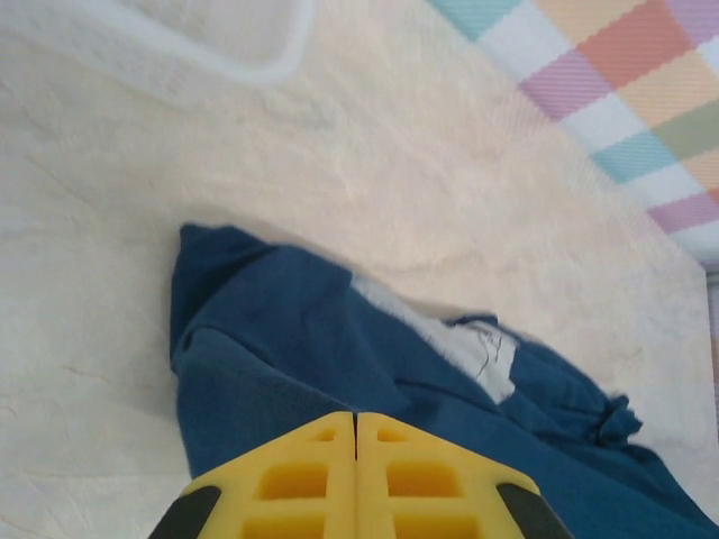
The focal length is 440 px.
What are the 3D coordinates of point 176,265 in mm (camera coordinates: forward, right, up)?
(279, -112, 3)

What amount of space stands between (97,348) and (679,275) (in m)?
0.85

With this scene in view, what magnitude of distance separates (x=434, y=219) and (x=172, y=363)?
27.2 centimetres

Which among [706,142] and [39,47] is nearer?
[39,47]

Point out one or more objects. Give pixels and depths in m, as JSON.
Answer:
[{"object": "table", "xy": [112, 225], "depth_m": 0.269}, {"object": "dark blue t-shirt", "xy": [281, 337], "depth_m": 0.286}]

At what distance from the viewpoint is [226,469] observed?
6.8cm

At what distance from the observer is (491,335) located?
39.3 centimetres

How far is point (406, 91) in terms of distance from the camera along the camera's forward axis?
1.471 feet

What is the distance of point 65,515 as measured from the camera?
0.23m

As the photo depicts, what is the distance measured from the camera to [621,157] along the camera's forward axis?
0.65m

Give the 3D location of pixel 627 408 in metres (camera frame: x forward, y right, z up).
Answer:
(0.559, 0.351, -0.176)

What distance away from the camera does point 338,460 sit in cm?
7.0

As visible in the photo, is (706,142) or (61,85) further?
(706,142)

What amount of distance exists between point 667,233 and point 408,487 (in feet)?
2.93

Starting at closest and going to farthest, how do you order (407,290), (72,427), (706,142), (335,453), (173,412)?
(335,453)
(72,427)
(173,412)
(407,290)
(706,142)

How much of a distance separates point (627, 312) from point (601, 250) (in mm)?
95

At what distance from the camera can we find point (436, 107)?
470 mm

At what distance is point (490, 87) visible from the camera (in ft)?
1.76
